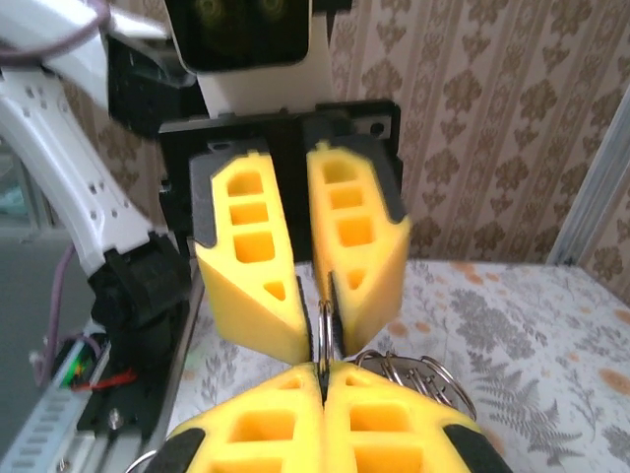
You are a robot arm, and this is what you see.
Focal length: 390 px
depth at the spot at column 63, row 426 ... 14in
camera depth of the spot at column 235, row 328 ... 4in
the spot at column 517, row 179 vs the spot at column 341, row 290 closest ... the spot at column 341, row 290
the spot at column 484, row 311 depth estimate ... 23in
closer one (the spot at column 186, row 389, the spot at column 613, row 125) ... the spot at column 186, row 389
